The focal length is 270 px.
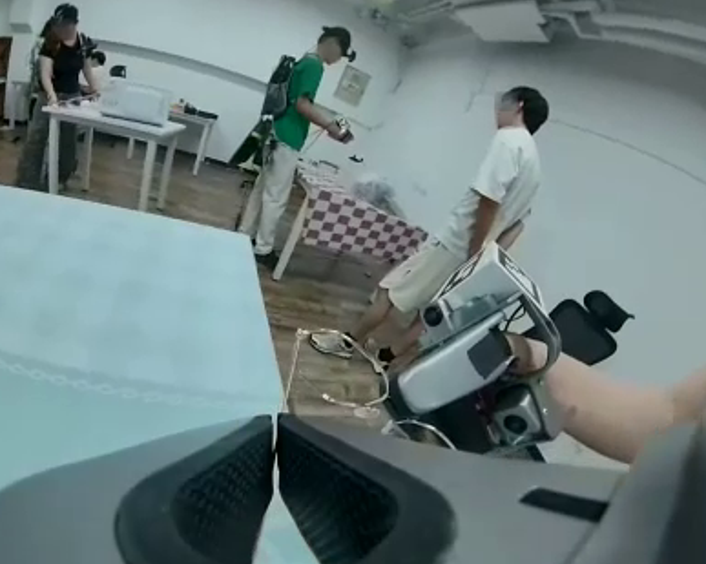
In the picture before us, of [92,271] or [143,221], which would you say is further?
[143,221]

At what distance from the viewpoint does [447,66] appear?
3.297 meters

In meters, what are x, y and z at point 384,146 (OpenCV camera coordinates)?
(0.545, -2.065, 4.139)

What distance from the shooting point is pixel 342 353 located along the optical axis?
1.783m

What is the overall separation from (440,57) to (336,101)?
169.1cm

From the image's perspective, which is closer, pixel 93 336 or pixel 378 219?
pixel 93 336

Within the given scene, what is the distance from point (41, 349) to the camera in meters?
0.176

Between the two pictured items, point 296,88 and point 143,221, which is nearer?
point 143,221

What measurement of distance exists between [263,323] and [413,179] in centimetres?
352.8

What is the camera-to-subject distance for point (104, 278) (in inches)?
12.11

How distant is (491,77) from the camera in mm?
2752

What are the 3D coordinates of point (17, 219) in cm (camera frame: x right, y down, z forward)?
(-59.9, -12.3, 26.1)

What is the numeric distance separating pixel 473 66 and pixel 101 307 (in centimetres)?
424.6

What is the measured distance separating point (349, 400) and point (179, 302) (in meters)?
1.342

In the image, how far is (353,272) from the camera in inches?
115.35

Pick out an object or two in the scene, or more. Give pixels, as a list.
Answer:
- wire (292, 371)

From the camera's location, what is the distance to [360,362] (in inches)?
72.56

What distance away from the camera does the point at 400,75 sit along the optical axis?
4093 millimetres
